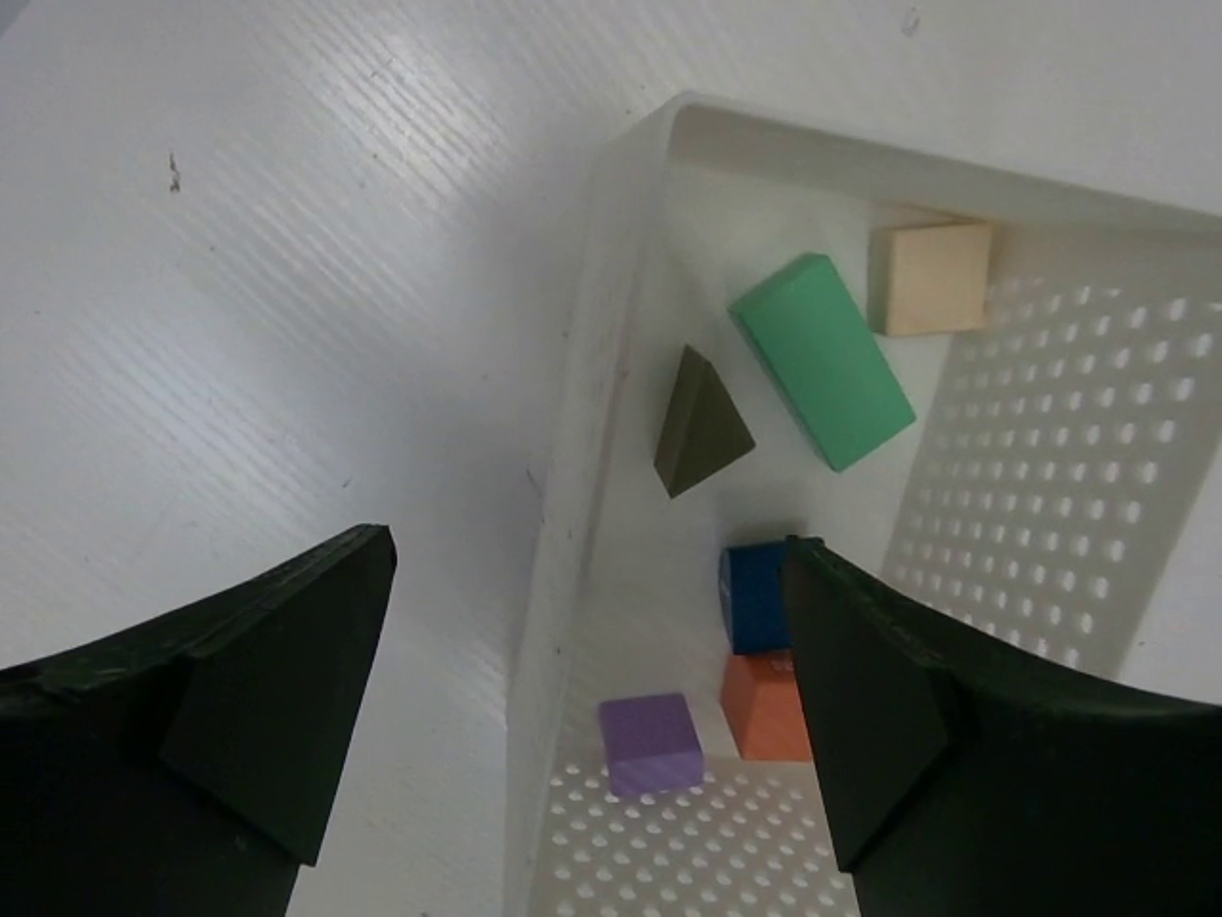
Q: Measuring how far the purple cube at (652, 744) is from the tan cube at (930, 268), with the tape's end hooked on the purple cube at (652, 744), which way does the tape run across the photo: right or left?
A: Right
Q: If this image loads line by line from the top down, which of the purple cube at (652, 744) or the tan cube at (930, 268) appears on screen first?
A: The tan cube
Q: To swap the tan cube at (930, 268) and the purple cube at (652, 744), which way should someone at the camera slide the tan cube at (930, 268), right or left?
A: Left
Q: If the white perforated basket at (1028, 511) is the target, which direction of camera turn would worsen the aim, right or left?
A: Left
